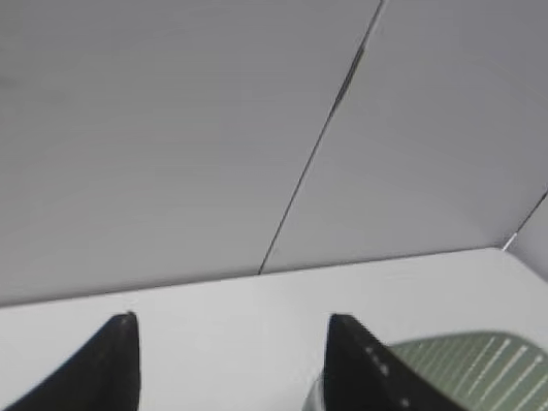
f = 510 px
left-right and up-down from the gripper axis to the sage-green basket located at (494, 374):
19.3 cm to the right / 16.6 cm down
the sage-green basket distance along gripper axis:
20.4 cm
